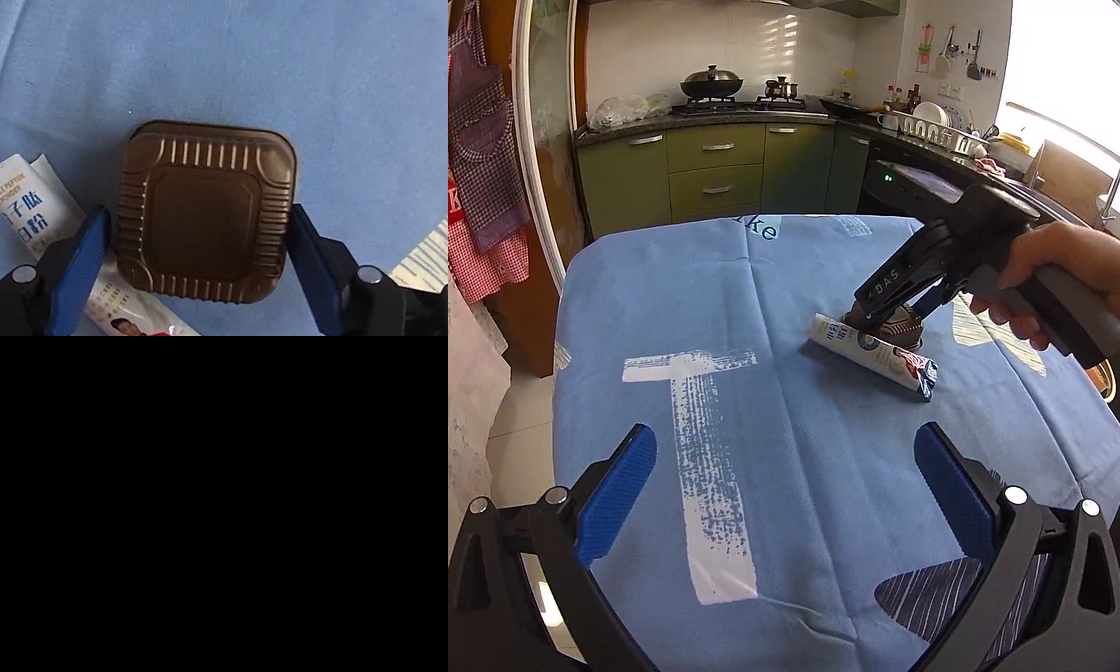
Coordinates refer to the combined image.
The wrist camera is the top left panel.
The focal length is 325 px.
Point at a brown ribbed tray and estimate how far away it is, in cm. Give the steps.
Pixel: (206, 214)
Edge pixels: (118, 200), (287, 222)
Size in the image = sqrt((287 - 118)^2 + (222 - 200)^2) = 170 px
Actual size: about 5.5 cm
Distance from the camera = focal length * actual size / size in the image = 325 * 5.5 / 170 = 10.5 cm
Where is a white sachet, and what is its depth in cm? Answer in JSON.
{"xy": [31, 206], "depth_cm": 10.5}
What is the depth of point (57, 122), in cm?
13.6
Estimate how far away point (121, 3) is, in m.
0.14
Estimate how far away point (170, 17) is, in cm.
13.3
